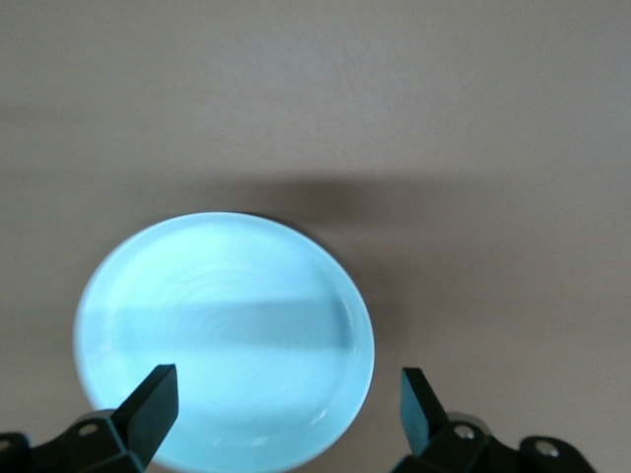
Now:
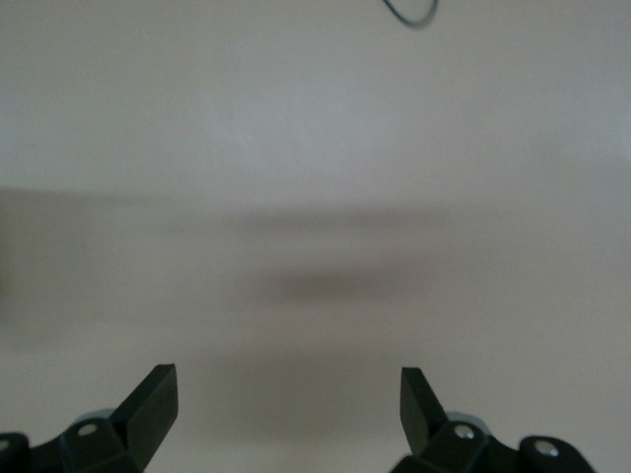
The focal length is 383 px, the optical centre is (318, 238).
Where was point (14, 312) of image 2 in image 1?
out of view
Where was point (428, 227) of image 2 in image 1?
[570, 186]
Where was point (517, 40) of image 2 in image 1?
out of view
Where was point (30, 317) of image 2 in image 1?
out of view
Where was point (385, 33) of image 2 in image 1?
out of view
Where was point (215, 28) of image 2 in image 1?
out of view
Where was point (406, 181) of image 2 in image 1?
[534, 81]
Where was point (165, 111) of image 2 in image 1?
out of view
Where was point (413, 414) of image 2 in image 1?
on the gripper
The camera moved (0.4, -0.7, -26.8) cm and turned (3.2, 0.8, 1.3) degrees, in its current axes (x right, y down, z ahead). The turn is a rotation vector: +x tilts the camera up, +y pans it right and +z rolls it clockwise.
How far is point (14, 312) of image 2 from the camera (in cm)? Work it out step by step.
Same point in image 1: out of view, so can't triangulate
Depth by eye ≈ 51.0 cm
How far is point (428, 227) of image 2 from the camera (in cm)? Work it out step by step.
Same point in image 1: (570, 186)
Lens distortion: small
With the camera's turn undone = (570, 186) rotated by (-3.2, -0.8, -1.3) degrees = (560, 202)
Shift in x = 560 − 428 = 132 px
Pixels from centre = 560 − 318 = 242 px
Depth = (focal length × move right − pixels from centre × move ahead) ÷ shift = (383 × 0.4 − 242 × (-26.8)) ÷ 132 = (153.2 − (-6485.6)) ÷ 132 = 6638.8 ÷ 132 = 50.3 cm
